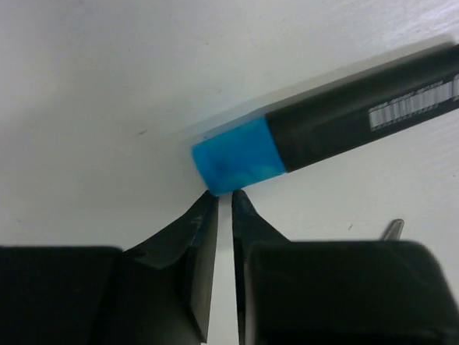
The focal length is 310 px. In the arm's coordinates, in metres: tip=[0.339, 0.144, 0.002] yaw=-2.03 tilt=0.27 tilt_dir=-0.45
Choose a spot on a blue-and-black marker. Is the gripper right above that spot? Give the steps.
Blue-and-black marker: at (411, 90)
Spot straight below the gripper: (224, 192)
Error right in the picture ≈ 0.069 m
Error up in the picture ≈ 0.057 m
Picture right, in the arm's axes = (cos(yaw), sin(yaw)) = (cos(-2.03), sin(-2.03)) = (-0.443, -0.896)
Picture up, in the arm's axes = (-sin(yaw), cos(yaw)) = (0.896, -0.443)
Move = error right × picture right + error up × picture up = 0.069 × (-0.443, -0.896) + 0.057 × (0.896, -0.443) = (0.021, -0.087) m
Goal = tip + move = (0.339, 0.144) + (0.021, -0.087) = (0.360, 0.057) m
Length of the move = √(0.021² + (-0.087)²) = 0.089 m
Lined up (within 0.02 m)? 0.089 ≥ 0.02, so no
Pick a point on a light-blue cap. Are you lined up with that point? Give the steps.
Light-blue cap: at (238, 158)
Spot straight below the gripper: (224, 192)
Error right in the picture ≈ 0.007 m
Error up in the picture ≈ 0.030 m
Picture right, in the arm's axes = (cos(yaw), sin(yaw)) = (cos(-2.03), sin(-2.03)) = (-0.443, -0.896)
Picture up, in the arm's axes = (-sin(yaw), cos(yaw)) = (0.896, -0.443)
Move = error right × picture right + error up × picture up = 0.007 × (-0.443, -0.896) + 0.030 × (0.896, -0.443) = (0.024, -0.020) m
Goal = tip + move = (0.339, 0.144) + (0.024, -0.020) = (0.363, 0.124) m
Length of the move = √(0.024² + (-0.020)²) = 0.031 m
Lined up (within 0.02 m)? 0.031 ≥ 0.02, so no
